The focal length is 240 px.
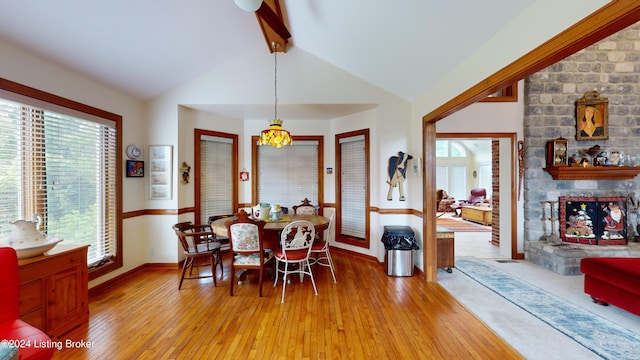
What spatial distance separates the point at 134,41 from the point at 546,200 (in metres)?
6.29

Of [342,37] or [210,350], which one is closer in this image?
[210,350]

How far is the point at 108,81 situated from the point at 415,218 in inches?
183

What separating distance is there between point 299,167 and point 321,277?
224cm

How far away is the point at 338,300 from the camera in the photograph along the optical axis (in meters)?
2.79

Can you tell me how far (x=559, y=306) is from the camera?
261cm

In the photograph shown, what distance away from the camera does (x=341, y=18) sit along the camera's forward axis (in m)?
2.72

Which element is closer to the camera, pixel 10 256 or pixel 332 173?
pixel 10 256

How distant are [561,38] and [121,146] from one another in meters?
4.69

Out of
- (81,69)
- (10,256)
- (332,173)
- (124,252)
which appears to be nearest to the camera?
(10,256)

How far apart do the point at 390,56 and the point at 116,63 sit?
329 cm

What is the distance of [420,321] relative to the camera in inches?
94.3

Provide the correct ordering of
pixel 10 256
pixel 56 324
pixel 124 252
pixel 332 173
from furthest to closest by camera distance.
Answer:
1. pixel 332 173
2. pixel 124 252
3. pixel 56 324
4. pixel 10 256

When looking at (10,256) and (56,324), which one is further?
(56,324)

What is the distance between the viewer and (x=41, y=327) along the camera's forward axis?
2.00 m

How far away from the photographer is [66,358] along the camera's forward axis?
1.90 metres

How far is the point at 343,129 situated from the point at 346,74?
1053 millimetres

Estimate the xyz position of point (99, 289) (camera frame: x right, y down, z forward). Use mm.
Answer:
(-2756, 1369, 3025)

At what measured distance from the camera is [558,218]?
397cm

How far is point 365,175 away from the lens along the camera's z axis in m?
4.33

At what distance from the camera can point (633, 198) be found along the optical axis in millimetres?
3859

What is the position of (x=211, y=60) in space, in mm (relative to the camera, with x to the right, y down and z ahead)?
(-1631, -1797, 3639)

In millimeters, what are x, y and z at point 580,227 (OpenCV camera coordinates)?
(4173, 761, 3877)
